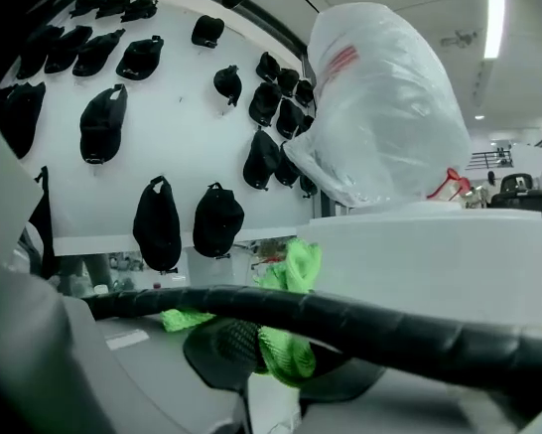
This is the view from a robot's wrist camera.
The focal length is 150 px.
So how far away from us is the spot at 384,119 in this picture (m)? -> Roughly 0.11 m
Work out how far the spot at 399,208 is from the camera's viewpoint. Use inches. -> Roughly 5 in
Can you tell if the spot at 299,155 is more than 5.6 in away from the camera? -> Yes
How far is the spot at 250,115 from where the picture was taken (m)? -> Roughly 0.62 m
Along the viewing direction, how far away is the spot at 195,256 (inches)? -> Roughly 22 in
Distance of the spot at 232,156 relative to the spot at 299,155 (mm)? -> Roughly 444 mm
